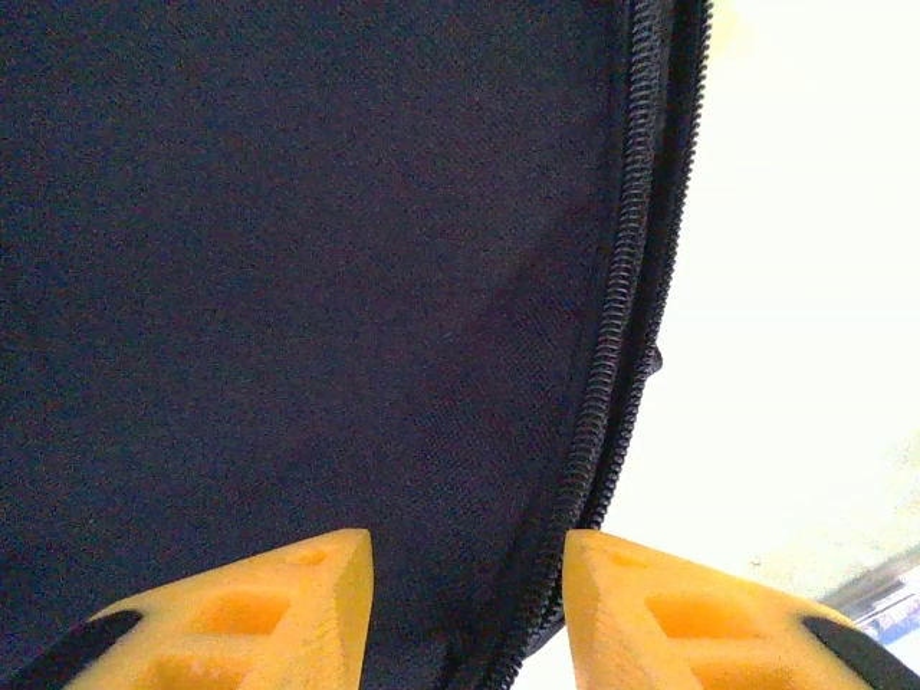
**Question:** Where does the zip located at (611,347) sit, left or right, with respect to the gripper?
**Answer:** right

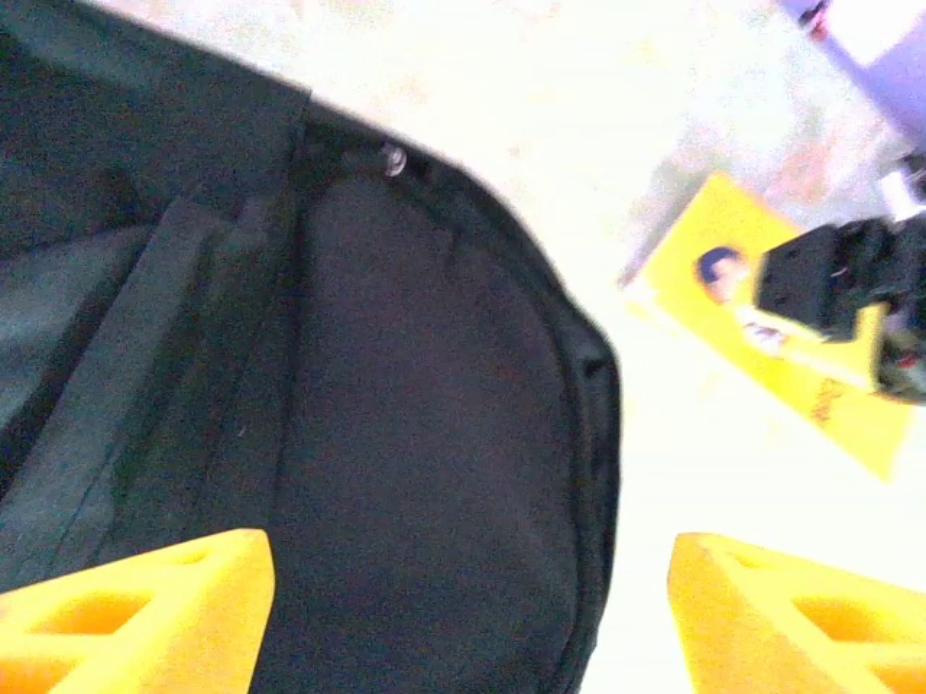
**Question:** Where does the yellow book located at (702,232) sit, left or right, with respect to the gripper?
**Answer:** right

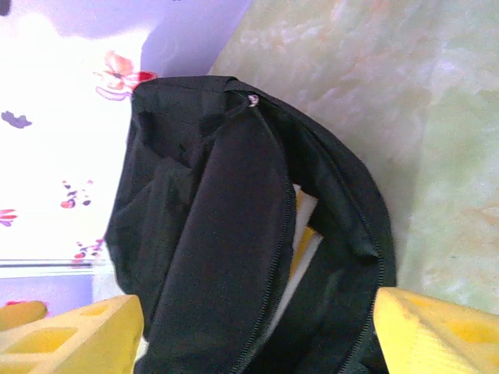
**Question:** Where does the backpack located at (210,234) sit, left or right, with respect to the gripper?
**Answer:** left

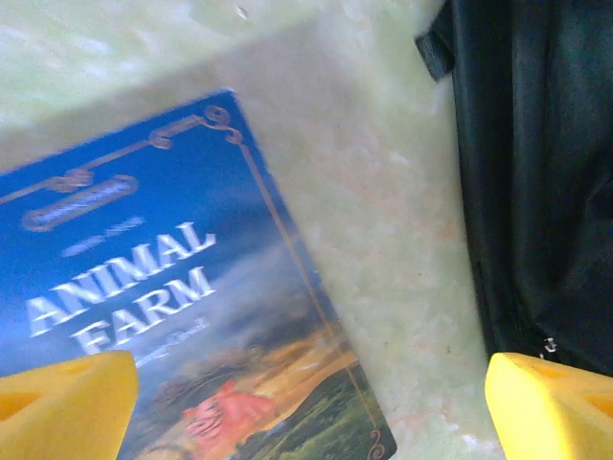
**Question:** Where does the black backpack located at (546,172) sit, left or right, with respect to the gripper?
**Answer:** right

